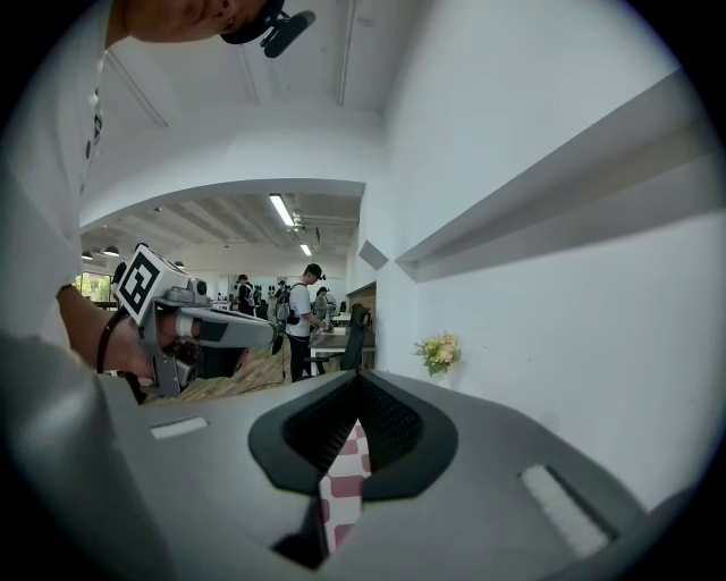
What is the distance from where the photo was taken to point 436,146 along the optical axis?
1.805 ft

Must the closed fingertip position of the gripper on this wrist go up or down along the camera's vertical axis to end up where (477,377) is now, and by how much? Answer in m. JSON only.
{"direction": "down", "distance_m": 0.299}

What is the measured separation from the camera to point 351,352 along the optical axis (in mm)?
1381

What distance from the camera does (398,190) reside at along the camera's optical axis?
1.020 meters

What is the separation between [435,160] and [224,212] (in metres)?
5.391

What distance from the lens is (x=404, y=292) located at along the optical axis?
1.127 m

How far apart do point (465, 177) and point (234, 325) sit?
0.643 m

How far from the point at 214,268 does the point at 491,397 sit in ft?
23.446

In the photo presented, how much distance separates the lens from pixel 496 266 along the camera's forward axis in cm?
50.5

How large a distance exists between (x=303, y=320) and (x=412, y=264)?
59.78 inches

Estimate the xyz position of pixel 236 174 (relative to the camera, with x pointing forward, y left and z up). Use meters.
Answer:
(1.108, 1.075, 0.971)

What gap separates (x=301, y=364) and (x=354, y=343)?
1034mm

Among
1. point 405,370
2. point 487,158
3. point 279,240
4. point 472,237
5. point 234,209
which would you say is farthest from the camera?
point 279,240

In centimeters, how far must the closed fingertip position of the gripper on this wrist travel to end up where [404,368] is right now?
113.4

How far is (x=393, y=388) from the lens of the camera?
0.265 feet

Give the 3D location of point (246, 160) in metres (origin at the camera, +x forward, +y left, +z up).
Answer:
(1.125, 1.013, 1.116)

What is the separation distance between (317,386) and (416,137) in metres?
1.087

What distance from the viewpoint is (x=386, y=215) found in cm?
116.1

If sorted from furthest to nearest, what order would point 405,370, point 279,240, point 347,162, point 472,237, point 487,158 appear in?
point 279,240
point 347,162
point 405,370
point 472,237
point 487,158

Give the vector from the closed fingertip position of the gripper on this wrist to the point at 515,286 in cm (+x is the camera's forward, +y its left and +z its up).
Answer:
(32.2, -48.3, 5.7)

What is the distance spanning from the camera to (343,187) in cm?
133.6

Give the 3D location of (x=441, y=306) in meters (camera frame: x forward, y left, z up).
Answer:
(0.840, -0.413, -0.100)

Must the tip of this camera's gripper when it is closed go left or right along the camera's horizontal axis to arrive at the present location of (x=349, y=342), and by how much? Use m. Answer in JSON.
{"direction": "left", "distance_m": 0.108}

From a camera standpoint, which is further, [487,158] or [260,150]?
[260,150]

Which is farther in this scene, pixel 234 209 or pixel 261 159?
pixel 234 209

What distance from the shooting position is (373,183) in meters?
1.200

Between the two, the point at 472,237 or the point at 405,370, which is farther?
the point at 405,370
